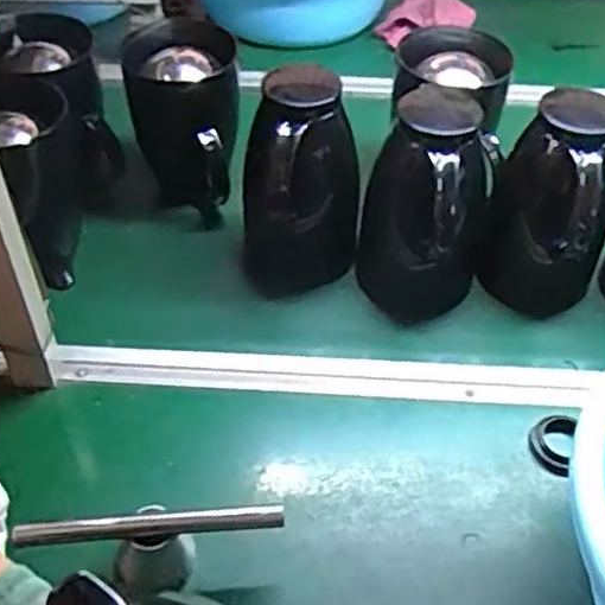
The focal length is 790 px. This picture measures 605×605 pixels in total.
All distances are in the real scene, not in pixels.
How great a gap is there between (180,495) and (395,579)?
7.54 inches

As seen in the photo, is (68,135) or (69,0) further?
(69,0)

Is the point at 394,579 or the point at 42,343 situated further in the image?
the point at 42,343

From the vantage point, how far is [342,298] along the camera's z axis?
83.4 cm

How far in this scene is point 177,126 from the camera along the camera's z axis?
0.832m

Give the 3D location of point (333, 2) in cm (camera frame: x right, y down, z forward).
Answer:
(4.2, -40.3, 105.3)

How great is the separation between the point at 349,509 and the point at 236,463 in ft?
0.348

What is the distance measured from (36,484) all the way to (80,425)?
0.214 ft

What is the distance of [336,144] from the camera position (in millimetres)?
824

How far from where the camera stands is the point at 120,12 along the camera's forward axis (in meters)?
0.977

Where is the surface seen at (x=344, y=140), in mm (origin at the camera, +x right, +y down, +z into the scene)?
(44, -170, 824)

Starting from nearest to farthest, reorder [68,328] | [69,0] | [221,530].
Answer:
[221,530] → [68,328] → [69,0]

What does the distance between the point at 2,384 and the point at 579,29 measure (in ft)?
3.208

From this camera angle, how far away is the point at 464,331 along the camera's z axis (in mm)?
808

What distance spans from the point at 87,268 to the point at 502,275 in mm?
441

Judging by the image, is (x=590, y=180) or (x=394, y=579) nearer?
(x=394, y=579)

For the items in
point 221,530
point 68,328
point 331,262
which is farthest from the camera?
point 331,262

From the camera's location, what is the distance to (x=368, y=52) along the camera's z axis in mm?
1119

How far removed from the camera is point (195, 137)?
0.843 m

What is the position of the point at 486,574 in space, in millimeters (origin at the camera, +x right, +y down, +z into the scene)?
(149, 220, 635)

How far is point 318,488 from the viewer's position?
2.211ft

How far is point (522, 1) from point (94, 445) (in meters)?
0.957

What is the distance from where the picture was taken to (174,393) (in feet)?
2.440
